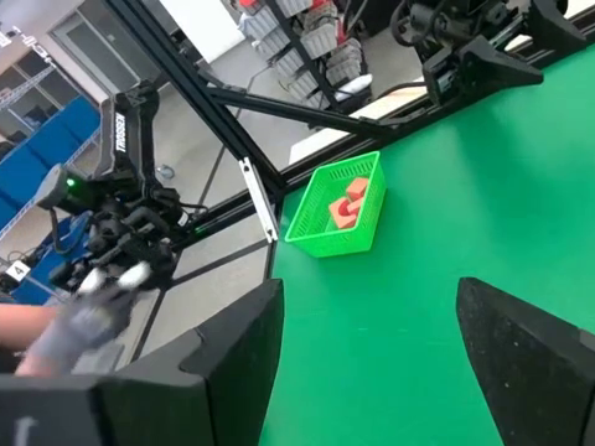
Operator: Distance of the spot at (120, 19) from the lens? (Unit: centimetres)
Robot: The distance between the lens and the spot at (120, 19) is 55.2 centimetres.
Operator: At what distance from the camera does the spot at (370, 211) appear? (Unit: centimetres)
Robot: The z-distance from the camera to the spot at (370, 211) is 50.9 centimetres.
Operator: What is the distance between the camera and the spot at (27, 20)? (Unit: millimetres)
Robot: The distance between the lens and the spot at (27, 20) is 4287 millimetres.
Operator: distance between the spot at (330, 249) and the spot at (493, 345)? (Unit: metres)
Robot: The real-world distance between the spot at (330, 249) and the spot at (493, 345) is approximately 0.441 metres.
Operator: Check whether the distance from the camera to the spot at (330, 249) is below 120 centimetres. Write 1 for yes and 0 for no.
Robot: 1
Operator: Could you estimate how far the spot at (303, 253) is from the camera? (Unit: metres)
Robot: Seen from the camera, the spot at (303, 253) lies at a depth of 0.592 metres.
